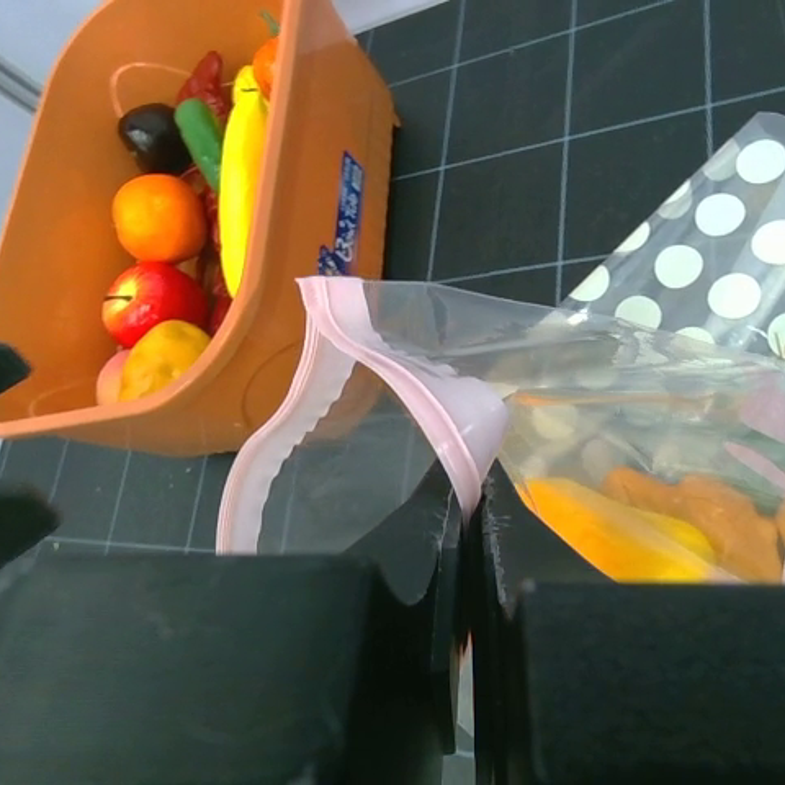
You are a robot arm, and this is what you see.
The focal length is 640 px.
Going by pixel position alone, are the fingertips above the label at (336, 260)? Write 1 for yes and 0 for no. 0.
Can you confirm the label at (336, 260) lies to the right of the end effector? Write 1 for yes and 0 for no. 0
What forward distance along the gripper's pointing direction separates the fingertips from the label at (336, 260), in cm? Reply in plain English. The remaining forward travel before the fingers are even with the label at (336, 260) is 26.2cm.
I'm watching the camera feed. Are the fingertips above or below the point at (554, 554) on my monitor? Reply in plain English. In the shot, the fingertips are above the point at (554, 554).
